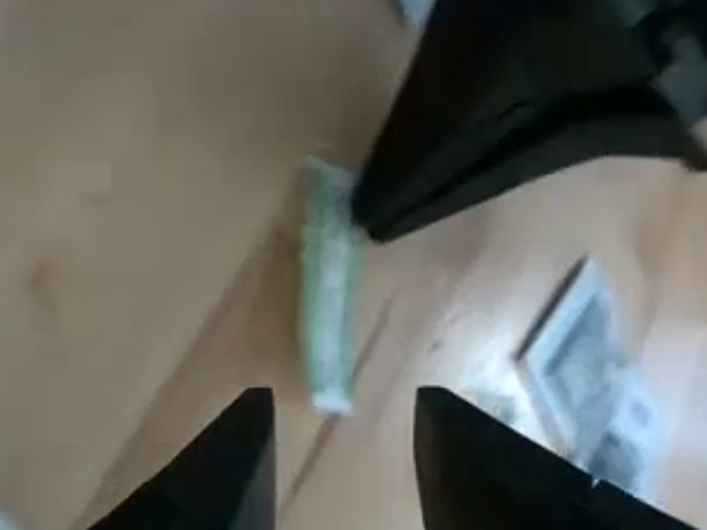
The point at x=285, y=253 is at a depth of 0.174 m.
Of the two, the point at x=324, y=248 and the point at x=471, y=333, the one nearest the camera is the point at x=324, y=248.
The point at x=324, y=248 lies at a distance from the point at x=340, y=122 of about 0.032 m.
The photo places the point at x=340, y=122 at a depth of 0.188 m.
Looking at the point at x=441, y=108 and the point at x=453, y=499, what sits nearer the lens is the point at x=453, y=499.
The camera is separated from the point at x=304, y=42 by 0.180 m.
